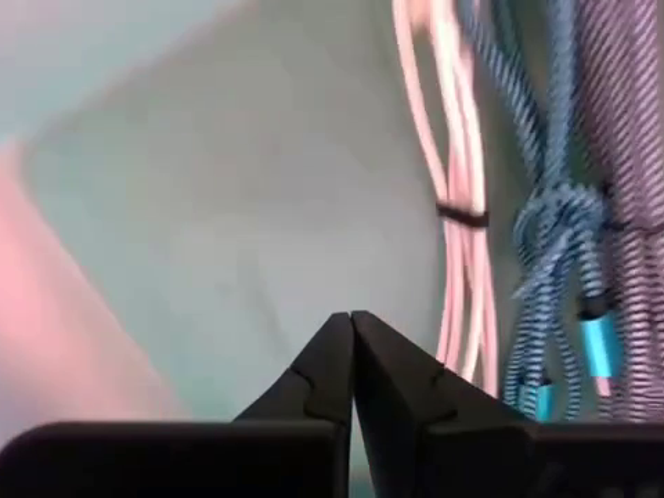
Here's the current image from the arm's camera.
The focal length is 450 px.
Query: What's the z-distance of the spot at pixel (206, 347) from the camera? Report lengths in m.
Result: about 0.167 m
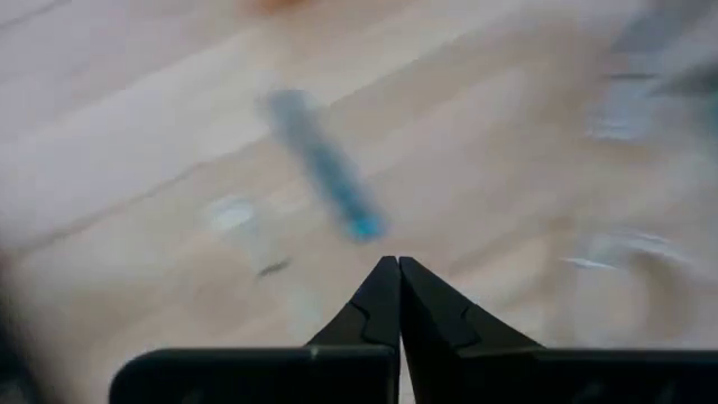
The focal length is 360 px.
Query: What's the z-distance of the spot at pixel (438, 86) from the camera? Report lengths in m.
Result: about 0.329 m
